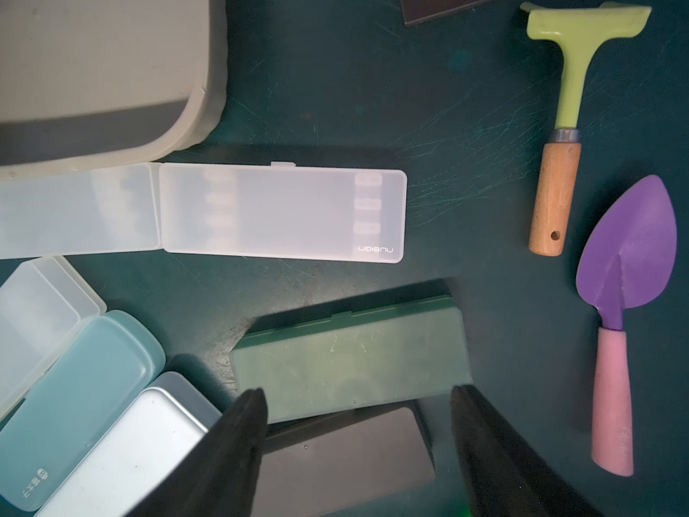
the green case at x=350, y=362 longest dimension	19 cm.
the purple trowel at x=628, y=250 depth estimate	23 cm.
which nearer the black case at x=341, y=456 vs the green rake at x=554, y=192	The green rake.
the green rake at x=554, y=192 ↔ the black case at x=341, y=456 distance	27 cm.
